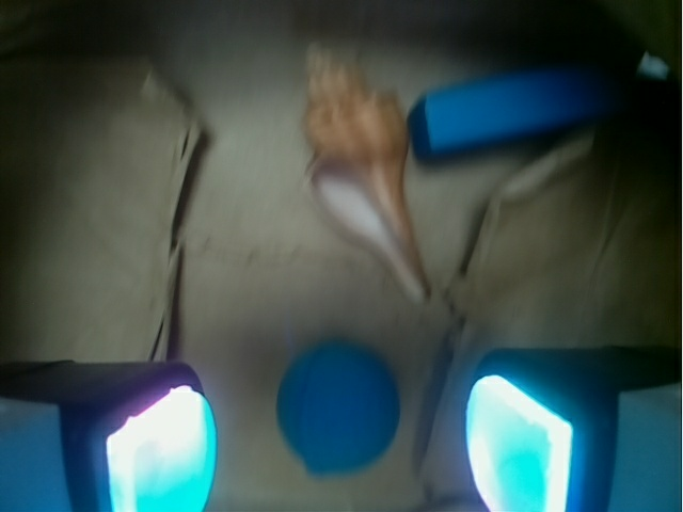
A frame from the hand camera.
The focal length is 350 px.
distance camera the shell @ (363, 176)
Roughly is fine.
Roughly 103 millimeters

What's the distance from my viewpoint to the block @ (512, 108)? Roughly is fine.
Roughly 94 millimeters

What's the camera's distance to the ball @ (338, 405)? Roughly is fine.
Roughly 104 millimeters

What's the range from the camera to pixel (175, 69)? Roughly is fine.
Roughly 113 millimeters

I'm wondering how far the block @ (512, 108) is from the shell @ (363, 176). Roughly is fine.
Roughly 45 millimeters

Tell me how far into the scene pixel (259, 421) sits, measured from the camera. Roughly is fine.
Roughly 135 millimeters

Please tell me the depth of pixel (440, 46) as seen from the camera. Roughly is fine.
Roughly 111 millimeters

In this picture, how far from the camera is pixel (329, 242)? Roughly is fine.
Roughly 124 millimeters

